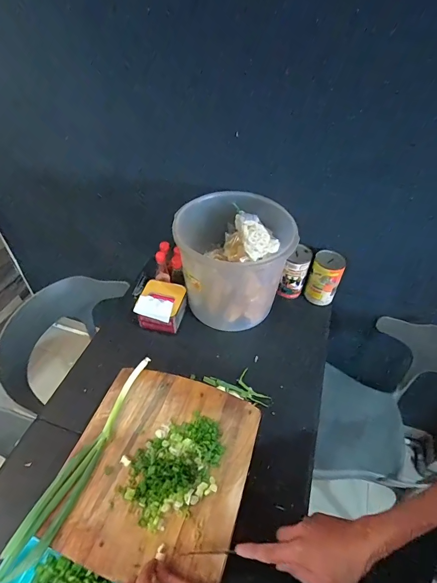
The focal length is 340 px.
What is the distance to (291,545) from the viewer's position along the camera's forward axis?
435mm

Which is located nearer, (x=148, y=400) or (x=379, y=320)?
(x=148, y=400)

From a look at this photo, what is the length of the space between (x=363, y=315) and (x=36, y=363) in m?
1.65

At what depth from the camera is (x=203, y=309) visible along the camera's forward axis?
0.91m

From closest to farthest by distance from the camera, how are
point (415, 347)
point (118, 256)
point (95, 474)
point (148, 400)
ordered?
point (95, 474), point (148, 400), point (415, 347), point (118, 256)

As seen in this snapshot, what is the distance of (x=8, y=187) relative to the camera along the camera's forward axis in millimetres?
1263

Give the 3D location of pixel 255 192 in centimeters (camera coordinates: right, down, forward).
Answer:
(9.7, -25.6, 87.6)

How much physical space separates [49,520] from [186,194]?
0.86m

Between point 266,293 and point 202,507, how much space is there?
47.6cm

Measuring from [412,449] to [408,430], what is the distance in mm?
79

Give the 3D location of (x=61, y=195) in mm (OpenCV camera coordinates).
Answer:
(-587, -359, 1263)

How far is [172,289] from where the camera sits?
898 millimetres

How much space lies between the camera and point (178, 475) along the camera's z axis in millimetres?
516

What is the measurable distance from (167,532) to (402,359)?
0.91 m

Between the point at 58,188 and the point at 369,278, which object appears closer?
the point at 369,278

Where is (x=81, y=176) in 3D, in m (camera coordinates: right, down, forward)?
(-0.476, -0.401, 1.176)

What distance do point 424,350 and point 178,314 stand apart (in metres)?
0.76

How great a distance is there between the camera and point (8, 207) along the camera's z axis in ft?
4.35

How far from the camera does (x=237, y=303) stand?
2.860ft

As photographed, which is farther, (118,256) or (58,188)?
(118,256)

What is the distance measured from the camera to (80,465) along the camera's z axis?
1.743ft

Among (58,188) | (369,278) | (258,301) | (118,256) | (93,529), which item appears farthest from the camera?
(118,256)

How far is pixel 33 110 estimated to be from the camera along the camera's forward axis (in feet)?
3.31
